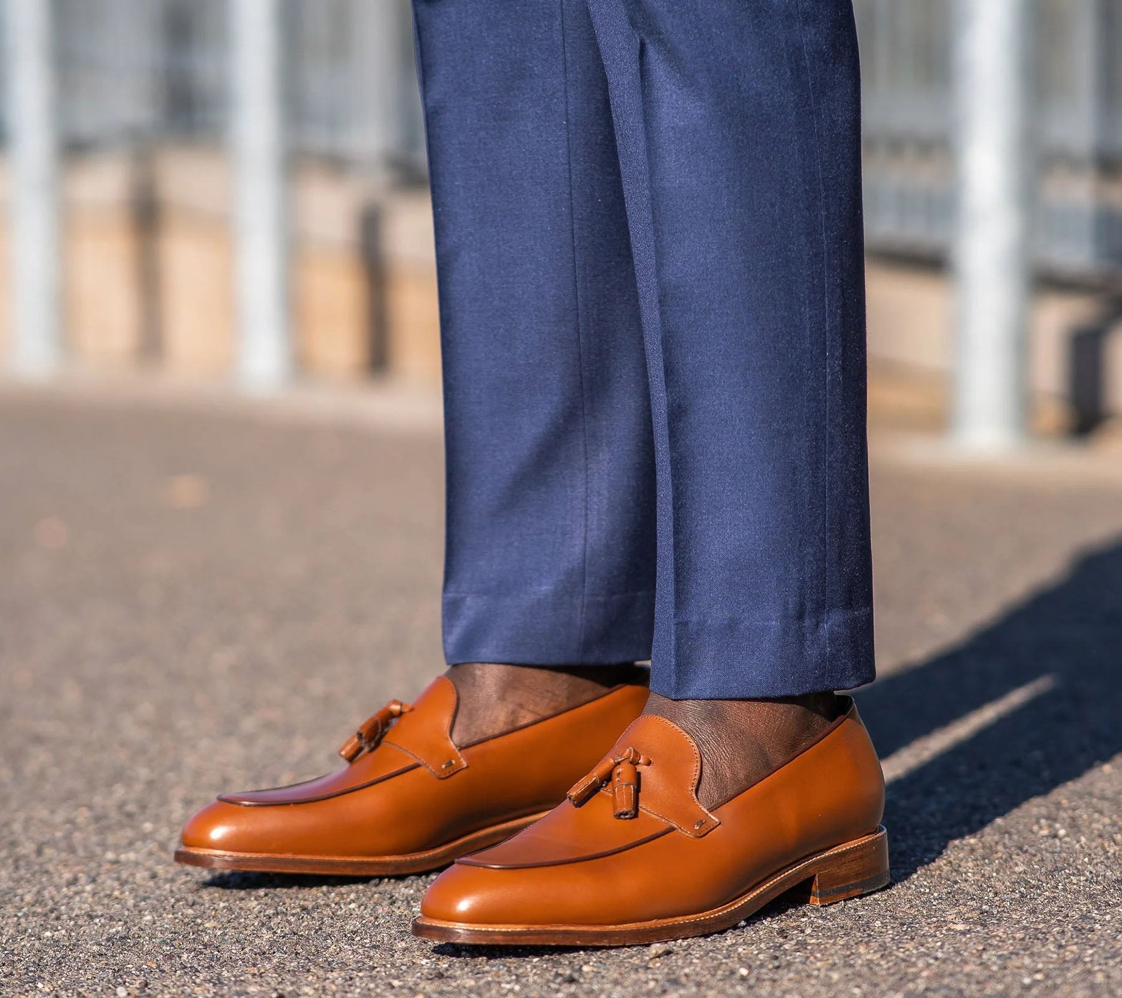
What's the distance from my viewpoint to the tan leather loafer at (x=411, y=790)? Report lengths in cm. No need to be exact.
139cm.

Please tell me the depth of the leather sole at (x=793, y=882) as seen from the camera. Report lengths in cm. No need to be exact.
132cm.

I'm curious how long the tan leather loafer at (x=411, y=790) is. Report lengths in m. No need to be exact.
0.28m.

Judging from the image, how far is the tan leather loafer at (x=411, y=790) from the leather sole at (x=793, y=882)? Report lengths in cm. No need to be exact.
23cm.

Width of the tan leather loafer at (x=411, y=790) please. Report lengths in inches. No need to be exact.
4in.

